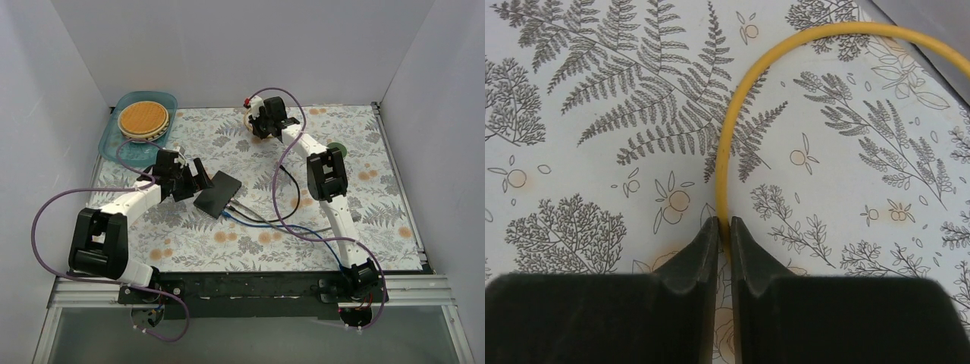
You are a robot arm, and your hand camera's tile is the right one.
the surface at x=866, y=332 distance to camera - 3.1 centimetres.
the surface at x=678, y=279 depth from viewpoint - 7.4 centimetres.
the surface at x=606, y=51 depth - 15.4 centimetres.
sensor-to-surface at x=810, y=220 distance - 15.9 centimetres.
straight-line distance the surface at x=866, y=332 to the surface at x=810, y=220 - 13.1 centimetres.
